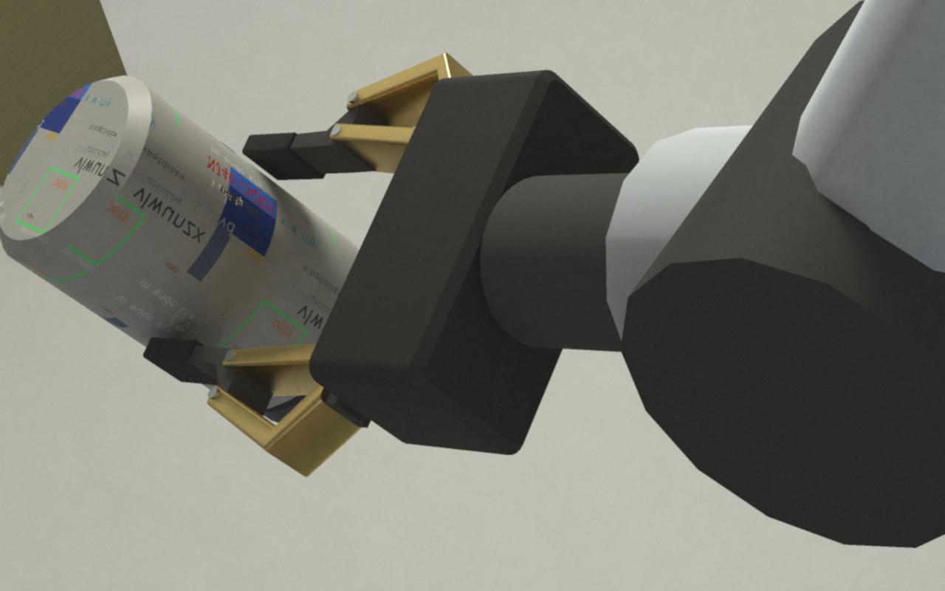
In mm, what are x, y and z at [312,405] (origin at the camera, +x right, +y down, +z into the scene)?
(-54, 37, 718)

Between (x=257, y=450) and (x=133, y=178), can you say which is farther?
(x=257, y=450)

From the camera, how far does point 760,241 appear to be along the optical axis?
0.534 metres

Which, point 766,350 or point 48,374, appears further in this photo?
point 48,374

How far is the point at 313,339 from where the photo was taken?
827 mm

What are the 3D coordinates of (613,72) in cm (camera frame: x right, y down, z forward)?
(19.0, -30.1, 285.5)

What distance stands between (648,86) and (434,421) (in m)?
2.170

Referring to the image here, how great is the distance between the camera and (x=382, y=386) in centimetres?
67.8

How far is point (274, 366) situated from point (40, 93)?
2.234 meters

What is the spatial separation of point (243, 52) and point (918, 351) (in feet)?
8.436

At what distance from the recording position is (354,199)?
2.763 metres

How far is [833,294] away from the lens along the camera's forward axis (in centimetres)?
52.1

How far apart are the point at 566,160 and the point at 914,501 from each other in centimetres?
19.4

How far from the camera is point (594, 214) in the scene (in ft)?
2.110

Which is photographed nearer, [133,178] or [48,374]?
[133,178]

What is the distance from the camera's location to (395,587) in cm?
230.3

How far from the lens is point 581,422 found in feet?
7.956

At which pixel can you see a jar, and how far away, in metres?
(168, 227), 0.779 metres
